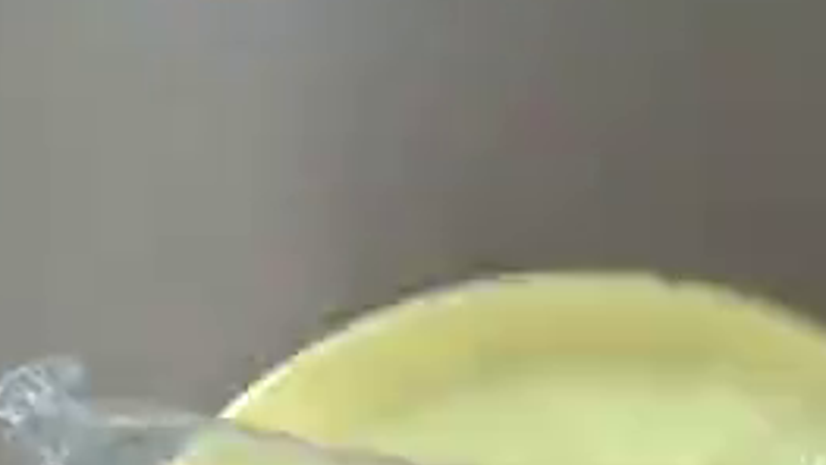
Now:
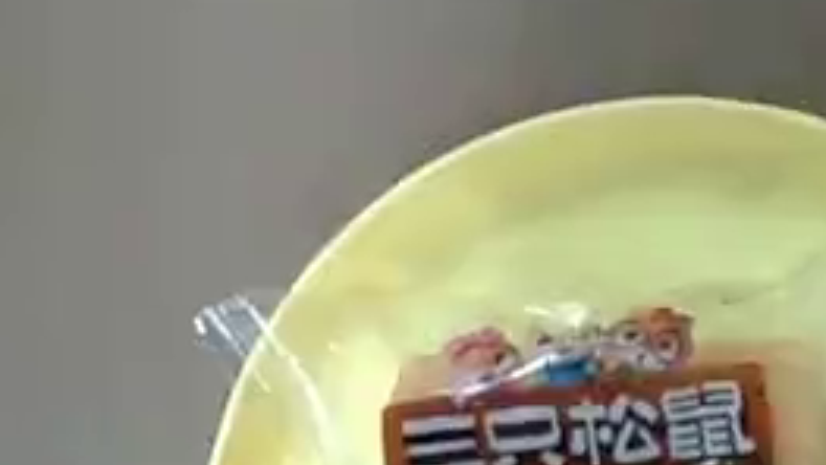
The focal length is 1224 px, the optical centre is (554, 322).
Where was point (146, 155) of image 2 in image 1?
[15, 332]
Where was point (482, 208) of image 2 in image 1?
[375, 395]
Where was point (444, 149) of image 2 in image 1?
[340, 326]
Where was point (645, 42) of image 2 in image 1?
[557, 212]
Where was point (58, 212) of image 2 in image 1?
out of view
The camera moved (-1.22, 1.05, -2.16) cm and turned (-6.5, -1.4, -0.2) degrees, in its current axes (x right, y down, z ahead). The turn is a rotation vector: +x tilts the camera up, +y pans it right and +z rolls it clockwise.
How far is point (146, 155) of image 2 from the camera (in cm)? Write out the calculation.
In image 1: (15, 332)
Lens distortion: small
With the camera's turn undone = (15, 332) rotated by (6.5, 1.4, 0.2) degrees = (48, 191)
Parallax in x = 48 - 146 = -98 px
Pixels from centre = 48 - 554 = -506 px
Depth = (focal length × move right - pixels from centre × move ahead) / parallax = (1224 × (-1.22) - (-506) × (-2.16)) / (-98) = (-1493.28 - 1092.96) / (-98) = -2586.24 / (-98) = 26.4 cm
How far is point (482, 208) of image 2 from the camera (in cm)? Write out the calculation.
In image 1: (375, 395)
Lens distortion: small
With the camera's turn undone = (375, 395) rotated by (6.5, 1.4, 0.2) degrees = (406, 255)
Parallax in x = 406 - 482 = -76 px
Pixels from centre = 406 - 554 = -148 px
Depth = (focal length × move right - pixels from centre × move ahead) / parallax = (1224 × (-1.22) - (-148) × (-2.16)) / (-76) = (-1493.28 - 319.68) / (-76) = -1812.96 / (-76) = 23.9 cm
